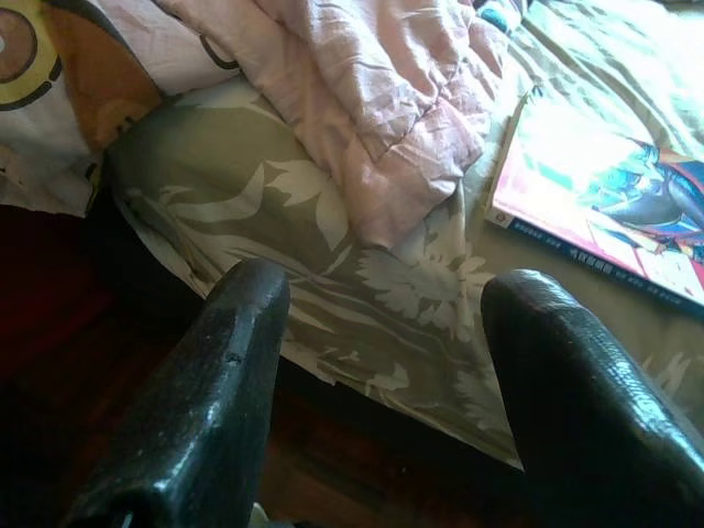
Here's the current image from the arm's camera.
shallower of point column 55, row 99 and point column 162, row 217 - point column 55, row 99
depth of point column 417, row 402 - 43.9 cm
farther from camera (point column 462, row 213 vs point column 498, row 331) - point column 462, row 213
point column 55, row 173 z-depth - 31.1 cm
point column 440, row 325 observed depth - 33.9 cm
